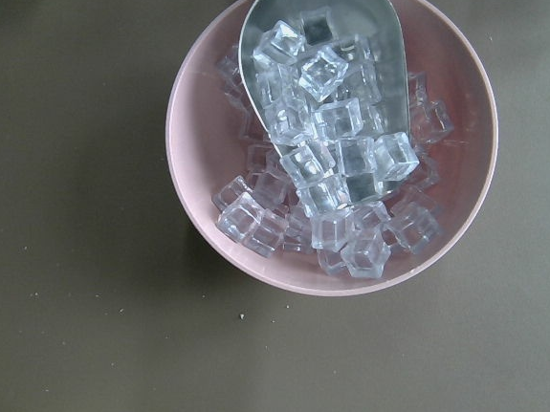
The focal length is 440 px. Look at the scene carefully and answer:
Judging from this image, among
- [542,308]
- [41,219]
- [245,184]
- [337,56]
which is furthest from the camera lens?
[41,219]

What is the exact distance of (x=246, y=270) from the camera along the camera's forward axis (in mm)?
263

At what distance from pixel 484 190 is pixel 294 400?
0.694ft

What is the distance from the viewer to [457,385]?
340mm

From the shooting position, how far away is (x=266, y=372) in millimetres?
348

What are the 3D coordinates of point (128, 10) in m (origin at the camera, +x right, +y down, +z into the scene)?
(-0.127, -0.170, 0.383)

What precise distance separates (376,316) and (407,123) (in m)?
0.156

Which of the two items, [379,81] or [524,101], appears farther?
[524,101]

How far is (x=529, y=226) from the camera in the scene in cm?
34.9

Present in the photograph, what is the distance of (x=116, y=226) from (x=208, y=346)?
12.4 cm

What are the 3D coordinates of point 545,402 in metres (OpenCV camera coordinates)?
(0.206, 0.150, 0.336)

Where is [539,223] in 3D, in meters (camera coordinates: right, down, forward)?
(0.208, 0.014, 0.349)

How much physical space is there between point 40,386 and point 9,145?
0.666 feet

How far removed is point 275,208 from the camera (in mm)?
306

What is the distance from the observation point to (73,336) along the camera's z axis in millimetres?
358

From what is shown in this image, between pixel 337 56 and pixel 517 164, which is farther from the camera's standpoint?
pixel 517 164

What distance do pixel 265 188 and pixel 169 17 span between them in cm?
18.7

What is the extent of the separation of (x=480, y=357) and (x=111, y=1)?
16.70 inches

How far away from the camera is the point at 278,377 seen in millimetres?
348

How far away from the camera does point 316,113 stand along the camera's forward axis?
27.3cm

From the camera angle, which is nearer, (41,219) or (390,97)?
(390,97)

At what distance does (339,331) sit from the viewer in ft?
1.144

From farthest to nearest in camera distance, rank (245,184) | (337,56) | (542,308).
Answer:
(542,308) → (245,184) → (337,56)
